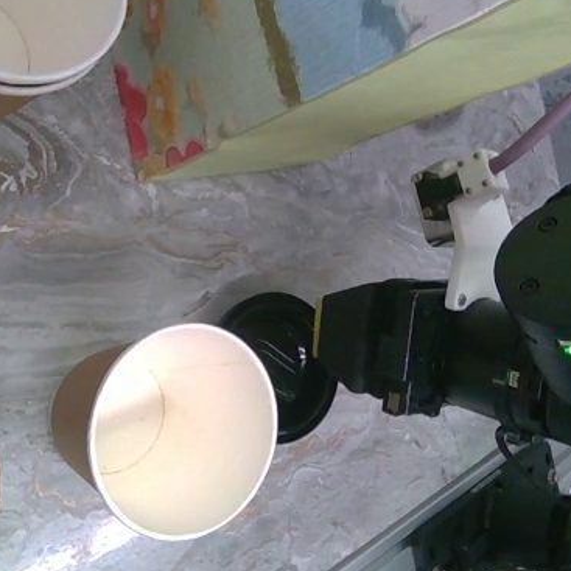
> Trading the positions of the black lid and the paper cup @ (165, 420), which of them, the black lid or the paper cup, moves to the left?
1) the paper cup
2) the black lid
2) the black lid
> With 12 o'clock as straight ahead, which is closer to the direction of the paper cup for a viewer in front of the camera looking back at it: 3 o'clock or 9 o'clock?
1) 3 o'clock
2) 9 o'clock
1) 3 o'clock
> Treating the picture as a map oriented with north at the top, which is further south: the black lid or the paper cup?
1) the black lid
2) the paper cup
2) the paper cup
